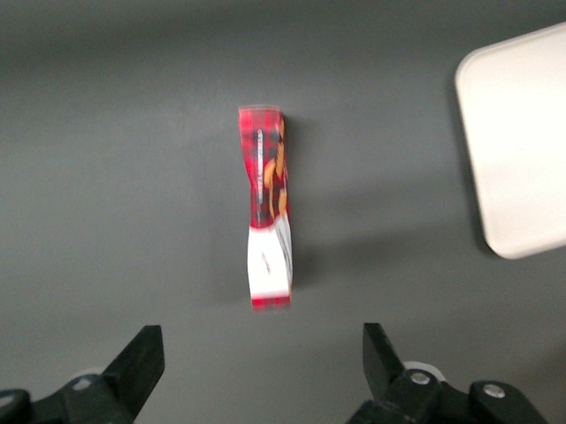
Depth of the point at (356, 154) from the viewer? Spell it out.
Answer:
Seventeen inches
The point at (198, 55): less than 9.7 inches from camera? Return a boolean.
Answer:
False
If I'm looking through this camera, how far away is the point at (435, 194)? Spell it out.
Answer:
Eighteen inches
